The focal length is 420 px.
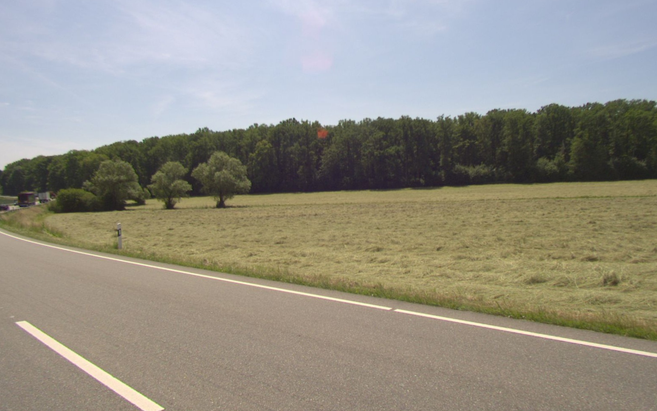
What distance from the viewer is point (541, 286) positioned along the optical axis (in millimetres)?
12118

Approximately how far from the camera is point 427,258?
1789cm

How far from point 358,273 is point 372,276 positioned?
1.94 feet

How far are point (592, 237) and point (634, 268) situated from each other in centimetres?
872

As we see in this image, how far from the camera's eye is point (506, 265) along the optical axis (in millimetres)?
14885

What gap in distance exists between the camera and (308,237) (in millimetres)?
30412

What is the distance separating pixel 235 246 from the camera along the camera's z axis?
26.5 metres

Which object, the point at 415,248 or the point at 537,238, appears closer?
the point at 415,248

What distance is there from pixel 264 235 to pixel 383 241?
42.4 ft

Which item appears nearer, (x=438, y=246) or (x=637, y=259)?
(x=637, y=259)

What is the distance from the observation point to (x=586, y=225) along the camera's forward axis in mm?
27262

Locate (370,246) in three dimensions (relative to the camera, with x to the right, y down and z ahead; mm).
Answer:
(2234, 2139, 22761)

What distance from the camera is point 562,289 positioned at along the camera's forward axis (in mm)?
11558

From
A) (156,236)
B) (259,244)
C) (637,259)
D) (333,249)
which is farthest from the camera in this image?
(156,236)

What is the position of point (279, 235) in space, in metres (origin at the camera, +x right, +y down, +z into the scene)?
(-3.90, 2.31, 33.55)

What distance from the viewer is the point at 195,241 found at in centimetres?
3202

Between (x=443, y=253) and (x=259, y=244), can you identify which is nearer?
(x=443, y=253)

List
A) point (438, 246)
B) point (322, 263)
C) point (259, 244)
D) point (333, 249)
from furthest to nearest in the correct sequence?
point (259, 244) → point (333, 249) → point (438, 246) → point (322, 263)

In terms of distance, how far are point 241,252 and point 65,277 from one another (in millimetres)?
13935

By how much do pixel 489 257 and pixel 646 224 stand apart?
47.1 ft

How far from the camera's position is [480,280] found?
1318 centimetres

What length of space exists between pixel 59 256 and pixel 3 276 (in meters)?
4.98

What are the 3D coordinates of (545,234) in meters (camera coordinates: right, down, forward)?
(11.62, 1.53, 22.76)
